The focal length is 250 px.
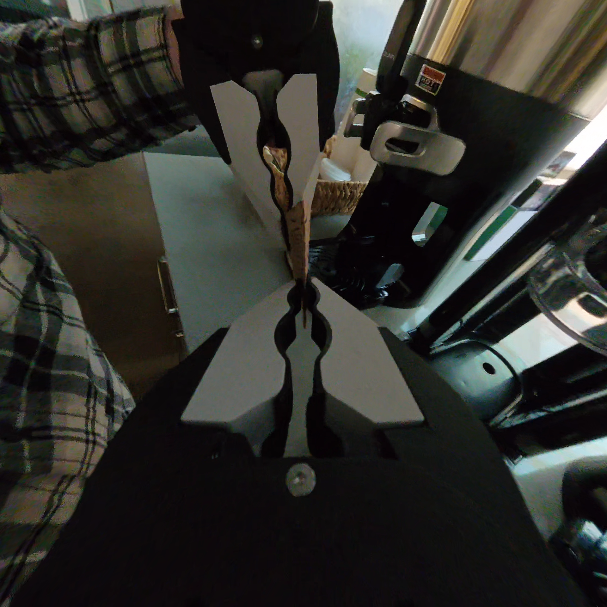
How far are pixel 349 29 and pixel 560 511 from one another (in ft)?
3.434

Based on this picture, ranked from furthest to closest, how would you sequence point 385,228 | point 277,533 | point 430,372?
point 385,228, point 430,372, point 277,533

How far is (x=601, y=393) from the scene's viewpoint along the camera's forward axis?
24.1 centimetres

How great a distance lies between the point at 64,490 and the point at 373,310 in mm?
412

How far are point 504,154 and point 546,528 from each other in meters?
0.419

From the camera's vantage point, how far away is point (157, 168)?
0.576m

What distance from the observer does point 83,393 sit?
0.198 metres

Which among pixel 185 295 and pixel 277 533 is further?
pixel 185 295

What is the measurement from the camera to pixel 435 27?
27.3cm

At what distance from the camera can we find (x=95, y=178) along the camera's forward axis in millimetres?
2240

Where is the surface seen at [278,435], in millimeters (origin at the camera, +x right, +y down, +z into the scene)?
(-28, 145, 278)

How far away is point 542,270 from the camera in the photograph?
177 millimetres

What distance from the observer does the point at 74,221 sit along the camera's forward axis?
184.9 centimetres

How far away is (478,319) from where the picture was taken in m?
0.419

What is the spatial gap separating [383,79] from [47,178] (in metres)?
2.949

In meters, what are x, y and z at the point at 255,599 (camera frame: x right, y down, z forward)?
(-0.007, 0.043, 0.037)

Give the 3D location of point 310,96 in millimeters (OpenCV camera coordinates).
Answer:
(4, -124, 152)

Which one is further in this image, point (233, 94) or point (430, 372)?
point (233, 94)

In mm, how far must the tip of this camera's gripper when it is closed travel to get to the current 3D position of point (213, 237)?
373

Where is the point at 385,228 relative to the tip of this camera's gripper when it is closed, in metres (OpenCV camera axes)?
(0.166, -0.138, 0.366)

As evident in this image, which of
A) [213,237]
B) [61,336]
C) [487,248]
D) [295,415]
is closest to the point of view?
[61,336]

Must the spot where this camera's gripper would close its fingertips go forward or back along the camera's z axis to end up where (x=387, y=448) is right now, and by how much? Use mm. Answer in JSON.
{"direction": "back", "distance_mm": 94}

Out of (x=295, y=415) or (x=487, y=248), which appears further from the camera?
(x=487, y=248)

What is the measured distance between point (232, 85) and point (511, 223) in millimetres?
694

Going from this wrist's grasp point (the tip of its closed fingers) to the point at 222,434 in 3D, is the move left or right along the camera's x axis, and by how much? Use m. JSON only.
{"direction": "left", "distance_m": 0.020}

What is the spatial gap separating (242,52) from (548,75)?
29.0 cm

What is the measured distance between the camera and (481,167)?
0.965 feet
